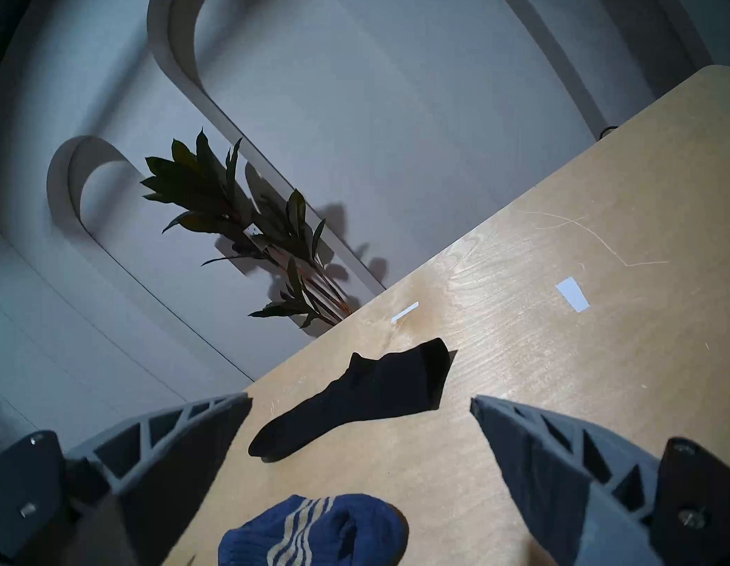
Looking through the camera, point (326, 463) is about 0.316 m away.
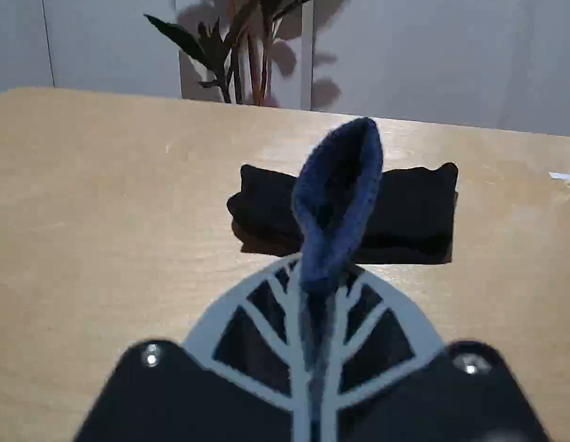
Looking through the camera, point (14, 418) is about 0.186 m away.
